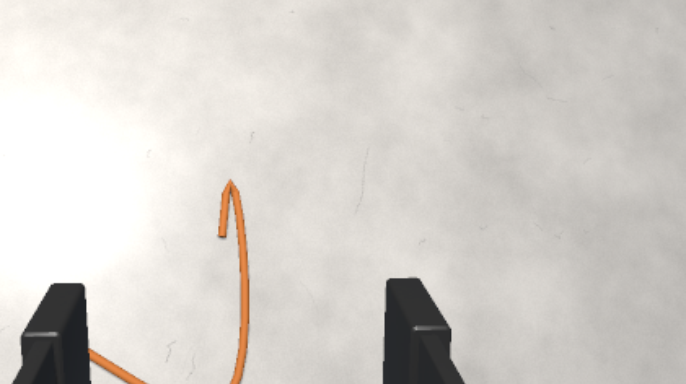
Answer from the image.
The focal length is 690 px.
If we only count the gripper's forward direction, how far is the spot at pixel x=605, y=26 from the fingertips, in cm? 26.9
The spot at pixel x=605, y=26 — how much sideways and how much up or down to line up, in cm? right by 22.1, up by 5.0
fingertips—the spot at pixel x=103, y=293 distance, in cm? 18.0
How far is the spot at pixel x=641, y=290 from me, looking through this camera, in cm? 36.0
